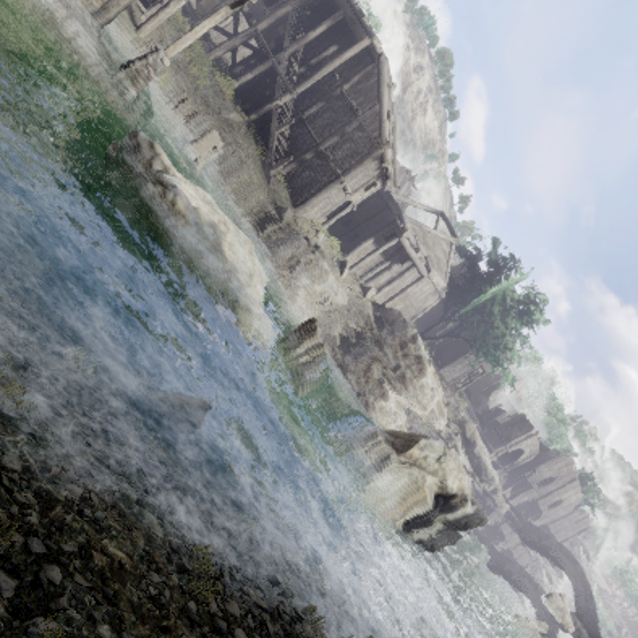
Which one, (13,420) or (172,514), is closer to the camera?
(13,420)

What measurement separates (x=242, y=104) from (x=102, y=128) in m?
20.0

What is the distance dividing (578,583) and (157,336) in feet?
180

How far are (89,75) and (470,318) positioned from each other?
3922cm

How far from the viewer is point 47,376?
6010mm

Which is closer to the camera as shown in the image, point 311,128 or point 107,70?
point 107,70

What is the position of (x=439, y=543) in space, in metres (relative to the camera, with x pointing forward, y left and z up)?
(23.64, -5.82, -10.79)

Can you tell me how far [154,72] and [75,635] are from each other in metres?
19.0

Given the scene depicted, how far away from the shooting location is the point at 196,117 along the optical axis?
26.5m

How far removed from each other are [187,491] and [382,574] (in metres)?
8.86

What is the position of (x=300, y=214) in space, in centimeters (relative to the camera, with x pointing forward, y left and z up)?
(3352, 110, 639)

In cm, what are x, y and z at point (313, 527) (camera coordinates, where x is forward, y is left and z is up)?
(1097, 11, -459)

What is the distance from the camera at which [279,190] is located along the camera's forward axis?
32298 millimetres

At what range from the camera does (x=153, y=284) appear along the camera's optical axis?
12570mm

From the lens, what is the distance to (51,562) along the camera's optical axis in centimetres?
386

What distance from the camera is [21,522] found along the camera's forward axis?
393cm

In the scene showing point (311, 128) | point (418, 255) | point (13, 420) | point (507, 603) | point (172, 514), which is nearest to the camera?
point (13, 420)

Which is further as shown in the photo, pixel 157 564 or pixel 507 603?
pixel 507 603

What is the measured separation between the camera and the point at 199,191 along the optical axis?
15.6 metres

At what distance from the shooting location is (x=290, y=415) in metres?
16.2

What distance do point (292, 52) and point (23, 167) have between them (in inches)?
1014

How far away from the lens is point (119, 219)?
12783mm

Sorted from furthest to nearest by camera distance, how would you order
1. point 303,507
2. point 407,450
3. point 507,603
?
point 507,603 → point 407,450 → point 303,507
